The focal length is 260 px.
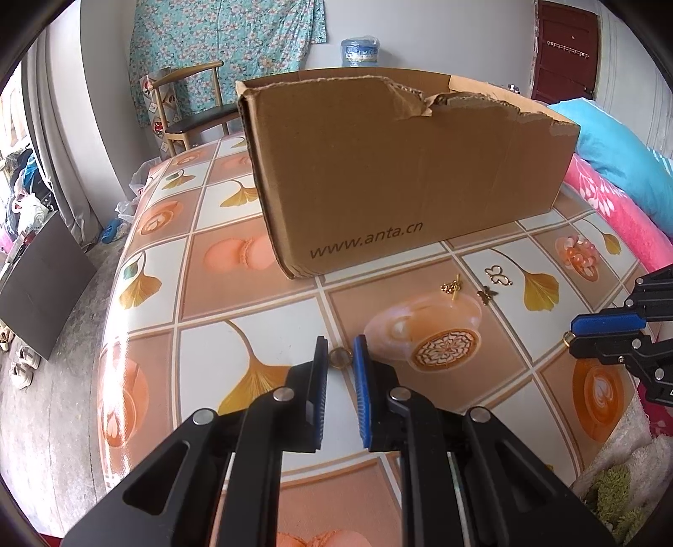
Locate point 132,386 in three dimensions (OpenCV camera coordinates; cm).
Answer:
(-12.3, 6.2, 11.0)

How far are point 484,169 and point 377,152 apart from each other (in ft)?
0.28

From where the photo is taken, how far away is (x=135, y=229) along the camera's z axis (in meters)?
0.22

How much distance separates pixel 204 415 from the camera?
6.3 cm

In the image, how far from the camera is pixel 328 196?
0.395 ft

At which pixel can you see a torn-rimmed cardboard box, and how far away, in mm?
(404,177), 125 mm

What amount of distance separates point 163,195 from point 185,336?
0.767 ft

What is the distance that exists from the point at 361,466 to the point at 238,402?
2.58 inches

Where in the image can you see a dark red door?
(566, 51)

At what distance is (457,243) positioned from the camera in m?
0.18

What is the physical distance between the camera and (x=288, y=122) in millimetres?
86

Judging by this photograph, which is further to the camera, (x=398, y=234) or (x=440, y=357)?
(x=398, y=234)

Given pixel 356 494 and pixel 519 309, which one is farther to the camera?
pixel 519 309

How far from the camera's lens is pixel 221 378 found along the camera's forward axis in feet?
0.39

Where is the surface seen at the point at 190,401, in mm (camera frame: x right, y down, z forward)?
(-76, 62, 109)

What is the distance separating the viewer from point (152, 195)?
274 millimetres

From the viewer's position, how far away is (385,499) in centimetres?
7.9

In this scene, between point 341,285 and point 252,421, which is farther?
point 341,285

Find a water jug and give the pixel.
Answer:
(360, 53)

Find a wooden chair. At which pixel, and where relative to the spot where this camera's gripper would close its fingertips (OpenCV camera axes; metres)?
[194, 110], offset (-0.953, -1.198, 1.111)

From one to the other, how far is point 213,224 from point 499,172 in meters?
0.24
